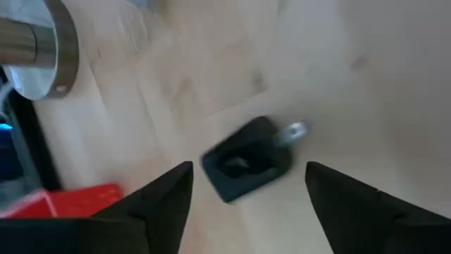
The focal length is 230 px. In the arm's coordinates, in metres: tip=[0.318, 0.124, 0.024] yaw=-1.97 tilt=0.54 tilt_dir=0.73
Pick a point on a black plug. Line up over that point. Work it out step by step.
Black plug: pixel (242, 161)
Spot straight below the gripper: (251, 167)
Offset right in the picture ≈ -0.005 m
Offset up in the picture ≈ 0.001 m
Picture right, in the arm's axes = (cos(yaw), sin(yaw)) = (cos(-1.97), sin(-1.97)) = (-0.389, -0.921)
Picture up, in the arm's axes = (-sin(yaw), cos(yaw)) = (0.921, -0.389)
Move = offset right × picture right + offset up × picture up = -0.005 × (-0.389, -0.921) + 0.001 × (0.921, -0.389) = (0.003, 0.004) m
New position = tip + move = (0.318, 0.124) + (0.003, 0.004) = (0.321, 0.128) m
Distance to move = √(0.003² + 0.004²) = 0.005 m
Lined up before moving (within 0.02 m)? 0.005 < 0.02, so yes
